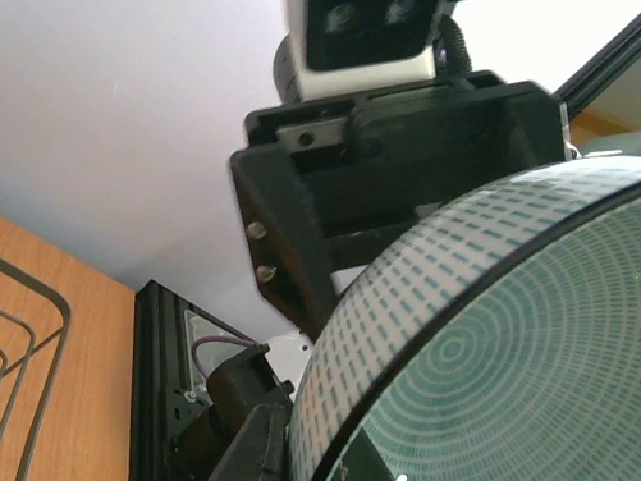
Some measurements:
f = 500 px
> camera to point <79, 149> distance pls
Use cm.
62.7cm
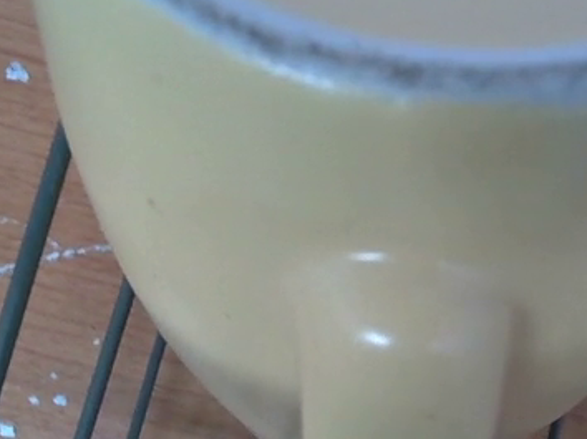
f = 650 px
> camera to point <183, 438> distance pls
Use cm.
16.4cm
